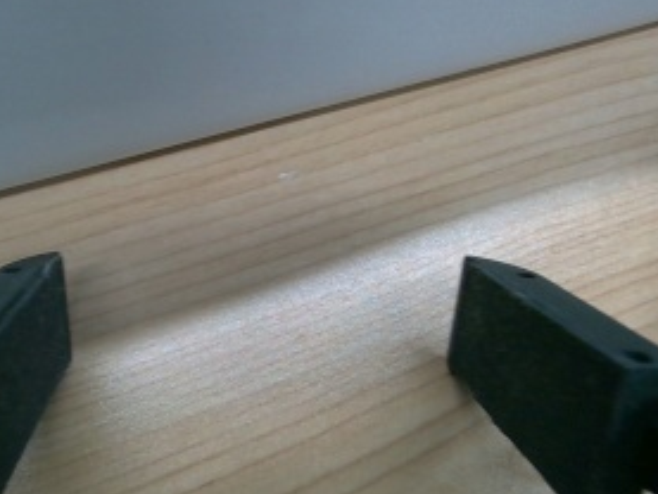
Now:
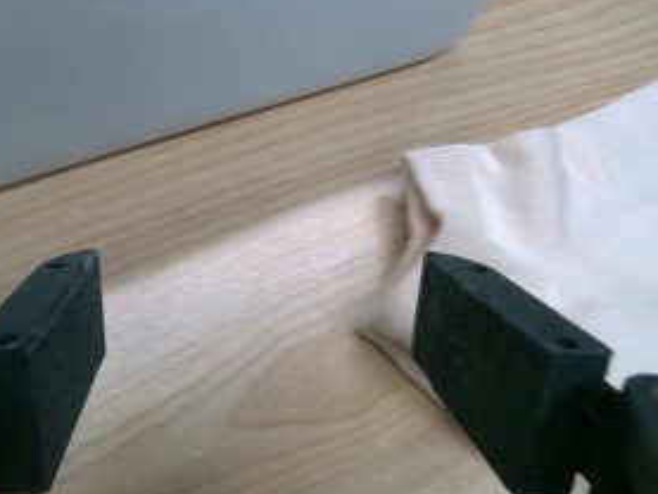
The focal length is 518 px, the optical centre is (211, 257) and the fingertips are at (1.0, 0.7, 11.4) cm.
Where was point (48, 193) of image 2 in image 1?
[249, 152]
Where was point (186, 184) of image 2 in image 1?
[418, 150]
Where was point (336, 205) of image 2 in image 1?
[618, 188]
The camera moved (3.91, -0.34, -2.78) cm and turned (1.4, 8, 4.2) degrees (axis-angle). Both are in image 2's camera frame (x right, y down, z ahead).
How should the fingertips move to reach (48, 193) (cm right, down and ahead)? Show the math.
Same point in image 1: (249, 152)
Lens distortion: small
Without the rotation = (249, 152) rotated by (-1.4, -8, -4.2) degrees = (169, 165)
Shift in x = 169 - 48 = 121 px
Pixels from centre = 169 - 211 = -42 px
Depth = (focal length · move right - pixels from centre · move ahead) / shift = (518 · 3.91 - (-42) · (-2.78)) / 121 = (2025.38 - 116.76) / 121 = 1908.62 / 121 = 15.8 cm
Right of the camera = (x - centre x) · depth / focal length = (48 - 211) · 15.8 / 518 = -5.0 cm
Down from the camera = (y - centre y) · depth / focal length = (193 - 257) · 15.8 / 518 = -2.0 cm
From the fingertips = (right, down, depth) - fingertips = (-5.0, -2.0, 15.8) - (1.0, 0.7, 11.4) = (-6.0, -2.7, 4.4) cm
Would closing now pinch that exact spot? no
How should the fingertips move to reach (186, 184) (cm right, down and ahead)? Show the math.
Same point in image 1: (418, 150)
Lens distortion: small
Without the rotation = (418, 150) rotated by (-1.4, -8, -4.2) degrees = (330, 156)
Shift in x = 330 - 186 = 144 px
Pixels from centre = 330 - 211 = 119 px
Depth = (focal length · move right - pixels from centre · move ahead) / shift = (518 · 3.91 - 119 · (-2.78)) / 144 = (2025.38 - (-330.82)) / 144 = 2356.2 / 144 = 16.4 cm
Right of the camera = (x - centre x) · depth / focal length = (186 - 211) · 16.4 / 518 = -0.8 cm
Down from the camera = (y - centre y) · depth / focal length = (184 - 257) · 16.4 / 518 = -2.3 cm
From the fingertips = (right, down, depth) - fingertips = (-0.8, -2.3, 16.4) - (1.0, 0.7, 11.4) = (-1.8, -3.0, 5.0) cm
Would closing now pinch that exact spot? no
